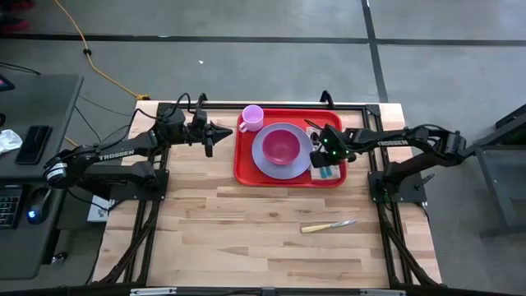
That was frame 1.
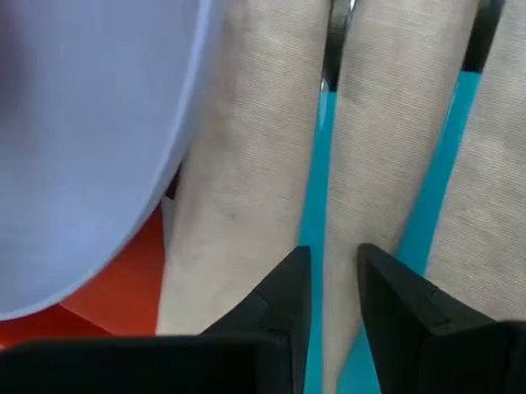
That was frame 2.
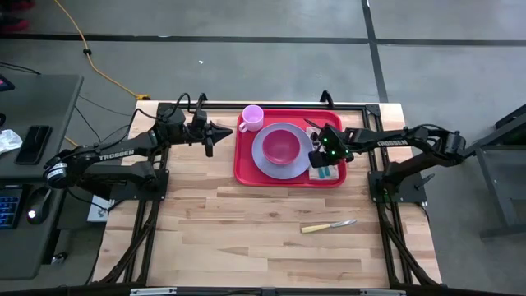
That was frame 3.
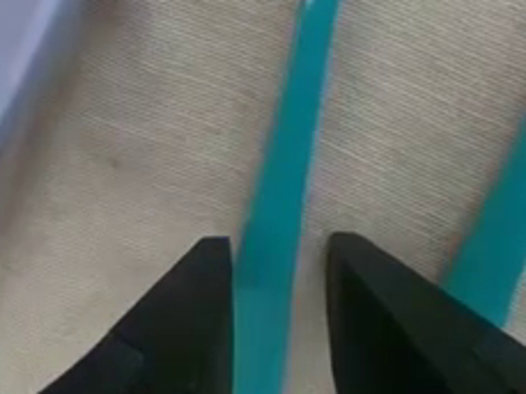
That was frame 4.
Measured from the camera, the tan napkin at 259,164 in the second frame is 4.5 inches away.
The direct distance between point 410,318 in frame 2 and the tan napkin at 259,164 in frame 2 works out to 2.6 inches.
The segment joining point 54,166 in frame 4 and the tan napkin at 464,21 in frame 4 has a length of 2.8 inches.
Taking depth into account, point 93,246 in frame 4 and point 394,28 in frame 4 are 2.4 inches apart.
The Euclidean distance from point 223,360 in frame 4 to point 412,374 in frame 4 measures 0.9 inches.
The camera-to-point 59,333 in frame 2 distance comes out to 6.6 inches.
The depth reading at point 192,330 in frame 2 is 5.5 inches.
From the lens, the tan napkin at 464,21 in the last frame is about 4.0 inches away.
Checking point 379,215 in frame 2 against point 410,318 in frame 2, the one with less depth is point 410,318 in frame 2.
